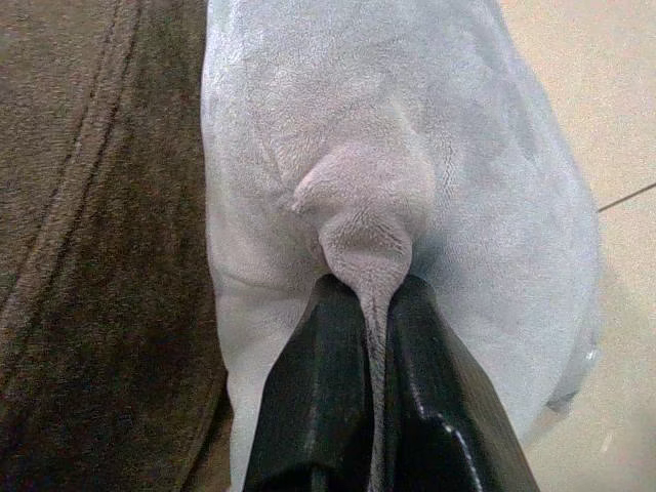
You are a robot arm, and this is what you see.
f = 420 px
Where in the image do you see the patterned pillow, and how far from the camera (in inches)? No patterned pillow in view
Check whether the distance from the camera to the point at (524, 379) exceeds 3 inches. Yes
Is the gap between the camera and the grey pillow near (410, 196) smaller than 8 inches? Yes
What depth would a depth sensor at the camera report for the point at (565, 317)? ~5.1 inches
